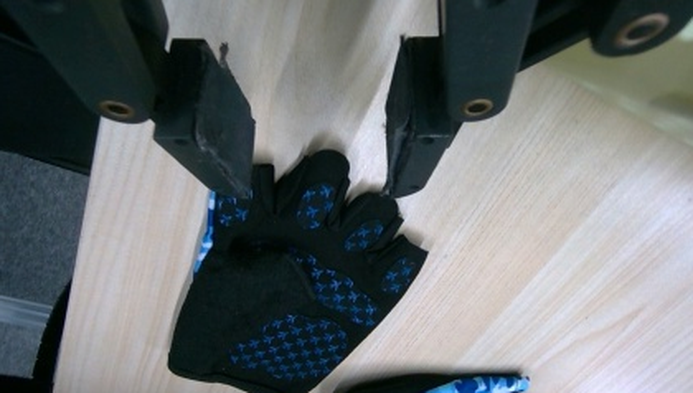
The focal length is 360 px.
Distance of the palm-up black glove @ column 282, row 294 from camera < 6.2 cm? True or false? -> False.
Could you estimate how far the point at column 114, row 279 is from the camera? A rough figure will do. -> About 15 cm.
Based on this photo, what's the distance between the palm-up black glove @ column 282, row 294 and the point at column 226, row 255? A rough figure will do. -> About 3 cm.
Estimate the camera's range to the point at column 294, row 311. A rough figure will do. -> About 16 cm.
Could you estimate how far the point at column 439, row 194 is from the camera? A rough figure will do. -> About 15 cm.
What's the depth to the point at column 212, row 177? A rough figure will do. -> About 8 cm.
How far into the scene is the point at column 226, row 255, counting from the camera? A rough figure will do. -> About 14 cm.
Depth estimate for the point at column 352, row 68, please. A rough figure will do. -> About 12 cm.
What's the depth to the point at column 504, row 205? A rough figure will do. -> About 15 cm.
